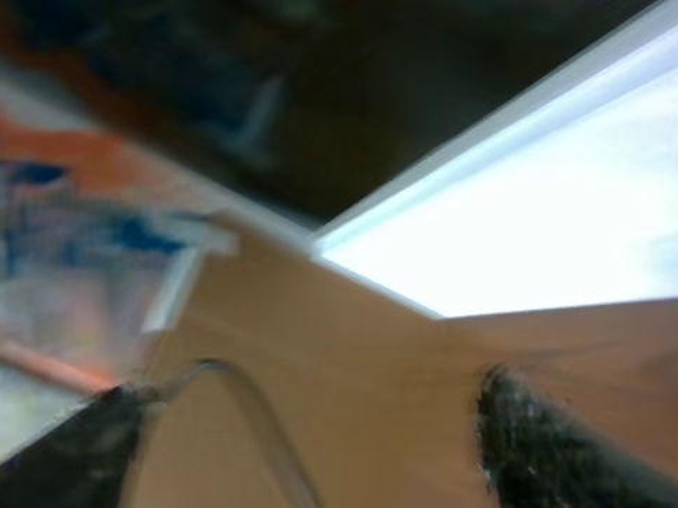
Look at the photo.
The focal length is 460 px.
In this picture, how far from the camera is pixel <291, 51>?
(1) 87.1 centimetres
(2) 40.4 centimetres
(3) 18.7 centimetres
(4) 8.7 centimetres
1
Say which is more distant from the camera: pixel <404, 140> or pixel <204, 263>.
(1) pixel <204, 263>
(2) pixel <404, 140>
1
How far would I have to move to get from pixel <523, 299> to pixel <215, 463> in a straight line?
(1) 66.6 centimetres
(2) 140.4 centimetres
1
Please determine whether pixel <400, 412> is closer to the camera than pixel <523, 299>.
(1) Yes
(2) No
2
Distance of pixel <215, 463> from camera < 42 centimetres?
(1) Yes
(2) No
2
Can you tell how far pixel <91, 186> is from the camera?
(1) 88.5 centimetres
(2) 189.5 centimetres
1
